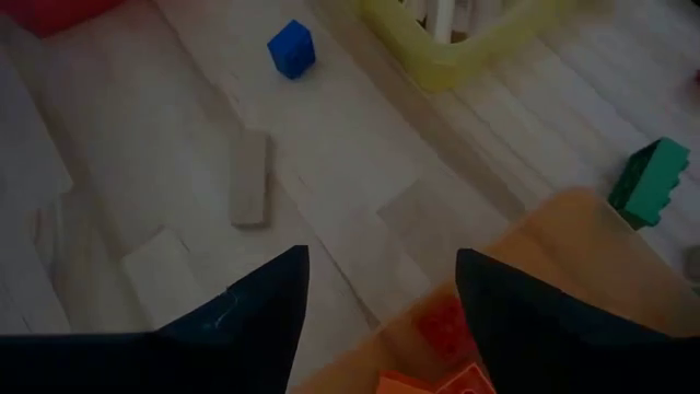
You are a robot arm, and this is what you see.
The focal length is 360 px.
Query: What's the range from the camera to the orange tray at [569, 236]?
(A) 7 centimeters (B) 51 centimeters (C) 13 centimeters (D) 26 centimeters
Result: (D)
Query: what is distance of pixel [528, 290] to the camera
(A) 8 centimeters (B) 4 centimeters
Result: (A)
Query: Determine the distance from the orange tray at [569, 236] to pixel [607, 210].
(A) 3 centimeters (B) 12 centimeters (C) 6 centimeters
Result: (C)
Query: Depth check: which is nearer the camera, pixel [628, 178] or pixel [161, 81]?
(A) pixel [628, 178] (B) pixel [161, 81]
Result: (A)
